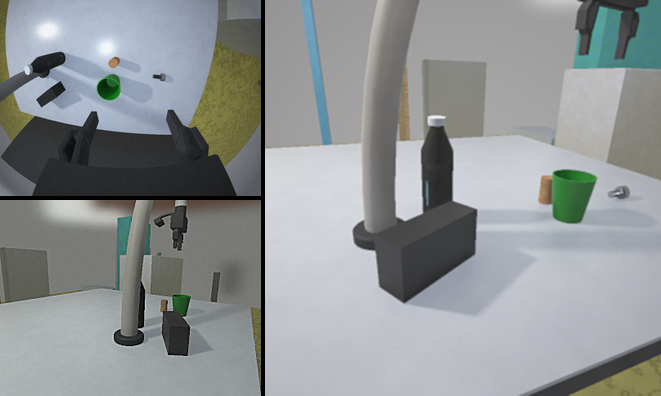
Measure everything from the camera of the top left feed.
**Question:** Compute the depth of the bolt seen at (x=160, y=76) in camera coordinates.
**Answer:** 397 mm

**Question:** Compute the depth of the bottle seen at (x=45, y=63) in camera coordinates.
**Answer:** 268 mm

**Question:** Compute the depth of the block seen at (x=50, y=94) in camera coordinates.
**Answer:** 378 mm

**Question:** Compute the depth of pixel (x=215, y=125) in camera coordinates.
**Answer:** 1524 mm

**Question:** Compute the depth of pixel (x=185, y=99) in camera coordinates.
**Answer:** 460 mm

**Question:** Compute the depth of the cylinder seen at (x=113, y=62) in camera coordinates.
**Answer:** 340 mm

